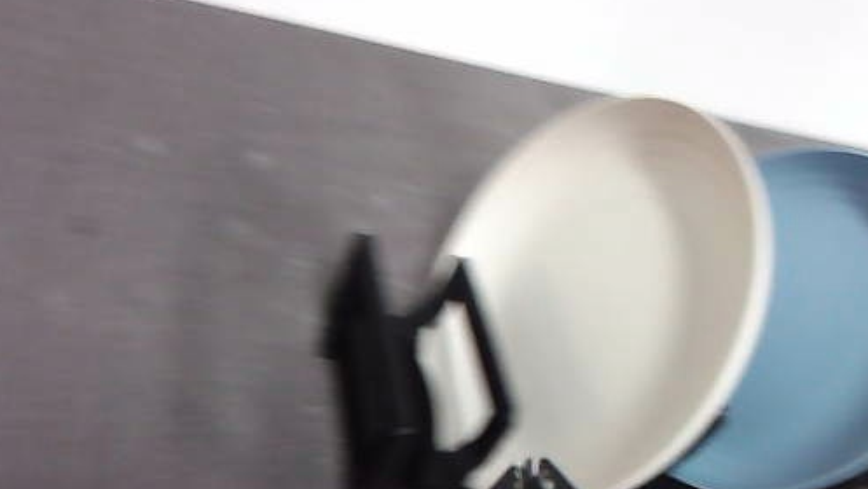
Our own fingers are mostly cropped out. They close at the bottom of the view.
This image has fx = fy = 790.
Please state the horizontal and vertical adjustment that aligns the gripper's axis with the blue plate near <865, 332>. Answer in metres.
0.17 metres right / 0.08 metres down.
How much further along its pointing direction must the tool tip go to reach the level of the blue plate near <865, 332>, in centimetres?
Around 27 centimetres.
